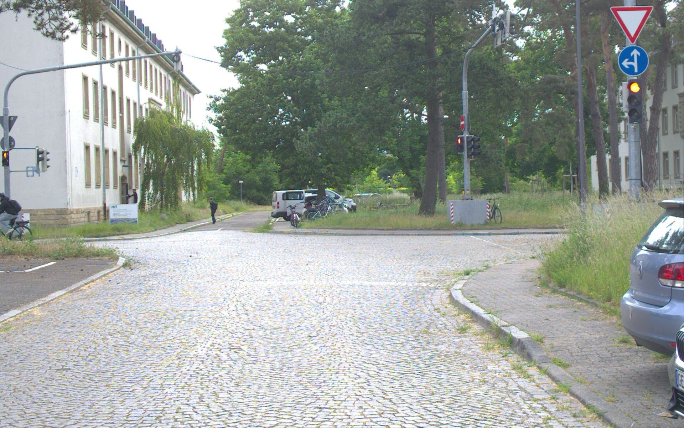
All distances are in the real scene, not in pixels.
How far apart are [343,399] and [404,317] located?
5.90 meters

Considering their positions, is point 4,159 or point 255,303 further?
point 4,159

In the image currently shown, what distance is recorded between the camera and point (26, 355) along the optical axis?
12.0 metres

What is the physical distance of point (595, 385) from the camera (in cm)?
961

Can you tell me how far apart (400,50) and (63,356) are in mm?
38204

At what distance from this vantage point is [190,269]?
81.6 feet

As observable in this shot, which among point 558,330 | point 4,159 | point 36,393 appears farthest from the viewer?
point 4,159

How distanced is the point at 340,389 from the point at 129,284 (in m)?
12.7

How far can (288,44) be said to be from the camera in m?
64.5

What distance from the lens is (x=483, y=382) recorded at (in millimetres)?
9932

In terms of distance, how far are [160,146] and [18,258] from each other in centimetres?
5003

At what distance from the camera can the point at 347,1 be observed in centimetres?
5331

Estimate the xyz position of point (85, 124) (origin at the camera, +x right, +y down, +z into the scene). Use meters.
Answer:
(-12.16, -4.03, 58.37)

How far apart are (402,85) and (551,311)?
3870 centimetres

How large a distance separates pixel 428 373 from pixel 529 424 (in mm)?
2196

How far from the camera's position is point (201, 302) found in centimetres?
1701

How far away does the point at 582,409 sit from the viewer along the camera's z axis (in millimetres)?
8819

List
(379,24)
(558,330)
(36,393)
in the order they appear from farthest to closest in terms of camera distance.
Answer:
(379,24) → (558,330) → (36,393)

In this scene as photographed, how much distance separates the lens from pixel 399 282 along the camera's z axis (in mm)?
20717

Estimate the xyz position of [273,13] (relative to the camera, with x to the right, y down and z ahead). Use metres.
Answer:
(-3.57, -10.53, 65.97)

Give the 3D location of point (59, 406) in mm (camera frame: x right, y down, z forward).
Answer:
(-2059, 1433, 8979)

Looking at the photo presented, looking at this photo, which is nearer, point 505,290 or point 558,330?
point 558,330

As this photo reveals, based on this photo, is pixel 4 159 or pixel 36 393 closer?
pixel 36 393
